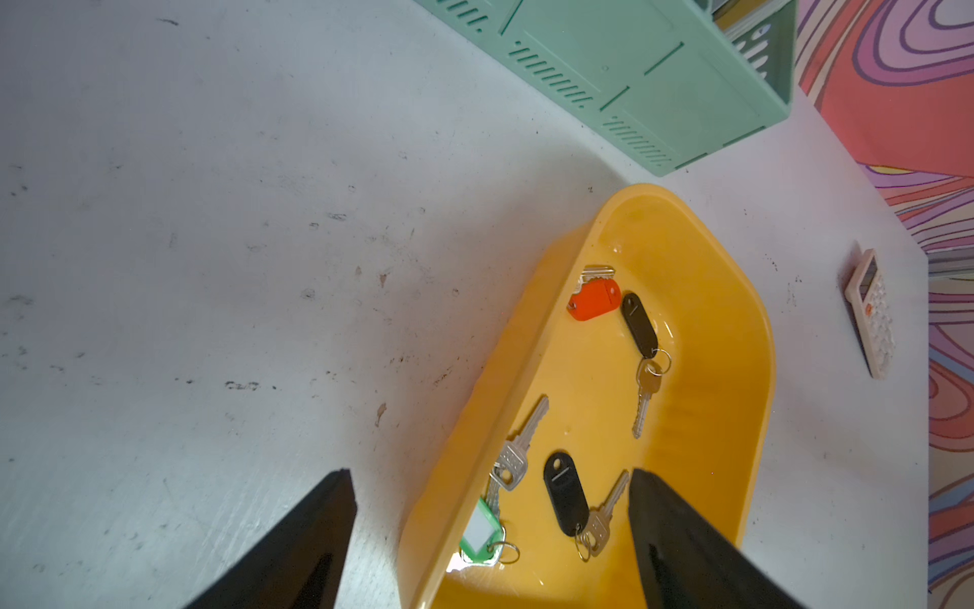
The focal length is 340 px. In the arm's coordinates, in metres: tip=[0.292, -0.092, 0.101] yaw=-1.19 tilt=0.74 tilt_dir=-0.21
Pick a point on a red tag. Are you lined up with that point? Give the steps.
Red tag: pixel (600, 297)
Going straight down, the gripper lands at: (408, 427)
Error right in the picture ~ 0.126 m
Error up in the picture ~ 0.069 m
Picture right, in the arm's axes = (cos(yaw), sin(yaw)) = (cos(-1.19), sin(-1.19)) = (0.372, -0.928)
Picture up, in the arm's axes = (-sin(yaw), cos(yaw)) = (0.928, 0.372)
Move = error right * picture right + error up * picture up = 0.126 * (0.372, -0.928) + 0.069 * (0.928, 0.372) = (0.111, -0.091) m
Target = tip + move = (0.292, -0.092) + (0.111, -0.091) = (0.403, -0.183) m
Distance to move = sqrt(0.111**2 + (-0.091)**2) = 0.144 m
Lined up (within 0.02 m)? 0.144 >= 0.02, so no
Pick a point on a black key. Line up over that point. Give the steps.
Black key: pixel (563, 483)
Going straight down, the gripper lands at: (408, 427)
Error right in the picture ~ 0.094 m
Error up in the picture ~ -0.039 m
Picture right, in the arm's axes = (cos(yaw), sin(yaw)) = (cos(-1.19), sin(-1.19)) = (0.372, -0.928)
Picture up, in the arm's axes = (-sin(yaw), cos(yaw)) = (0.928, 0.372)
Move = error right * picture right + error up * picture up = 0.094 * (0.372, -0.928) + (-0.039) * (0.928, 0.372) = (-0.001, -0.102) m
Target = tip + move = (0.292, -0.092) + (-0.001, -0.102) = (0.291, -0.194) m
Distance to move = sqrt((-0.001)**2 + (-0.102)**2) = 0.102 m
Lined up before moving (within 0.02 m)? 0.102 >= 0.02, so no
